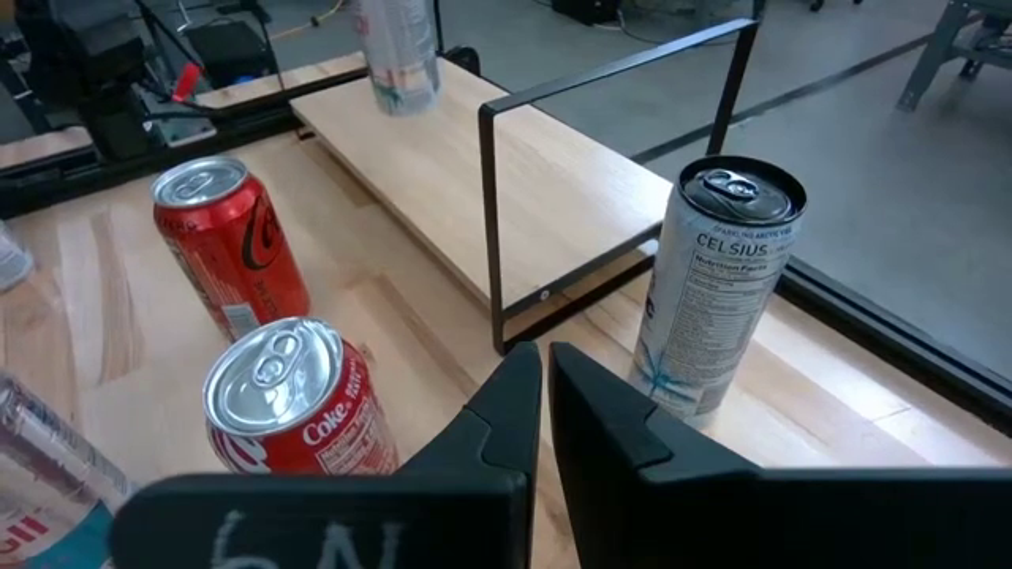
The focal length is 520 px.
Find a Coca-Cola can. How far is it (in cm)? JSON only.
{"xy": [296, 421], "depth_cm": 18.6}
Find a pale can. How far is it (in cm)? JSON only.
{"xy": [739, 199], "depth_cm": 21.7}
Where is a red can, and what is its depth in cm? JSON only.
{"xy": [215, 218], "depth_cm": 29.5}
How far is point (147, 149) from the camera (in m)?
0.550
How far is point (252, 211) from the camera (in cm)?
31.2
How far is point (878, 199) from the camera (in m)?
1.848
